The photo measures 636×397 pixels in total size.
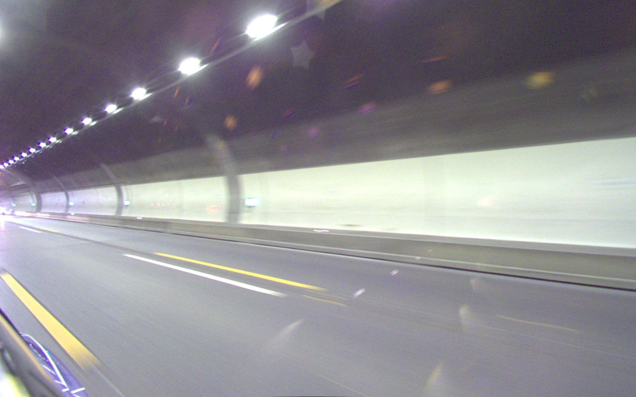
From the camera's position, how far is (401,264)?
7.45 meters

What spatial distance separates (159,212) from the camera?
91.3ft

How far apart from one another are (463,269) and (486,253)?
4905 millimetres

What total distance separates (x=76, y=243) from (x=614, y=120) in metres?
20.6

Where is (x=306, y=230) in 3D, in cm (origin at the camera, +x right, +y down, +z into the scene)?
(-30, 162, 1659)

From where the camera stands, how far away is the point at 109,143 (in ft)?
86.0

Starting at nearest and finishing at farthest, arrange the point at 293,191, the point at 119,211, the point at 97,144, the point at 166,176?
the point at 293,191 < the point at 166,176 < the point at 97,144 < the point at 119,211

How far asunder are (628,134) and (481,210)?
423cm

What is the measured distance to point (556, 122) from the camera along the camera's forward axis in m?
9.55

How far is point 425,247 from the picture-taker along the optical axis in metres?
12.3

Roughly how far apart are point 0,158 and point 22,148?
39.9 feet

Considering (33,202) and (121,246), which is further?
(33,202)

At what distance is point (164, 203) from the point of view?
27.3 meters

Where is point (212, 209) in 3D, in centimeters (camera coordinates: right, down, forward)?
(-685, 80, 2254)

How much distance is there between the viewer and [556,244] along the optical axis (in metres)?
9.91

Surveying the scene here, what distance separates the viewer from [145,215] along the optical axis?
97.3ft

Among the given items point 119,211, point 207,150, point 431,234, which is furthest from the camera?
point 119,211

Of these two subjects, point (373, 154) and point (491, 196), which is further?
point (373, 154)

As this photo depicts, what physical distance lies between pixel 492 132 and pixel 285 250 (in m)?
7.60

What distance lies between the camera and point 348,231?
49.1ft

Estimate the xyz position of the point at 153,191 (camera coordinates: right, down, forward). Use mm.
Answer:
(-13629, -516, 28145)

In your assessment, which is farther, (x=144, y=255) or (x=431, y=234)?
(x=431, y=234)

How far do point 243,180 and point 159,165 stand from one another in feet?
30.8
